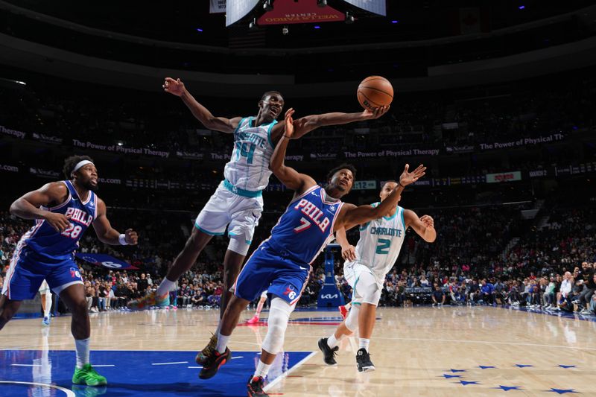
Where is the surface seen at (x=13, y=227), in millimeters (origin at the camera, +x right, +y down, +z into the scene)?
(-12692, 1297, 24109)

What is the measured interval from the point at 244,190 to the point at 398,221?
201 cm

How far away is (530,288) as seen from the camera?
21156 millimetres

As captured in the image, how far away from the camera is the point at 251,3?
17.4m

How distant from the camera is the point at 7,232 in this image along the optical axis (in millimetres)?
23031

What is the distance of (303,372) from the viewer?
5758 mm

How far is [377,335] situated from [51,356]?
18.6 ft

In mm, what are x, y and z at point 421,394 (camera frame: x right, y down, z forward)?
(1037, 1647, 4539)

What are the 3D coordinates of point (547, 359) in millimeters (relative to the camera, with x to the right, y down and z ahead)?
(3017, 1948, 6535)

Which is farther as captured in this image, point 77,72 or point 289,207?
point 77,72

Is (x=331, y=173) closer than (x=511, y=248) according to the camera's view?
Yes

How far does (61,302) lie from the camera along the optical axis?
18.4 meters

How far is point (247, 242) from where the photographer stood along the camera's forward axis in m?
5.75

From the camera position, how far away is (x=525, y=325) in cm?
1215

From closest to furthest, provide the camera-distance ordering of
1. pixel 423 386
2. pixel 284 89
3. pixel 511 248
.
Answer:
pixel 423 386, pixel 511 248, pixel 284 89

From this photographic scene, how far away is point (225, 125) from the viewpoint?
19.4 ft

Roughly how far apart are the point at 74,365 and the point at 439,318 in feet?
36.5

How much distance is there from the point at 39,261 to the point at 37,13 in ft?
93.8

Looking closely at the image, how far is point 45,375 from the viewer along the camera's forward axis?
5461 millimetres

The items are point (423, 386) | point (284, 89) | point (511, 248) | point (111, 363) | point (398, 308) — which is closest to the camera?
point (423, 386)

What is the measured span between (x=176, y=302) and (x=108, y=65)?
1567 centimetres

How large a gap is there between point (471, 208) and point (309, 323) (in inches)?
964

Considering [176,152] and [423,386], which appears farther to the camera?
[176,152]
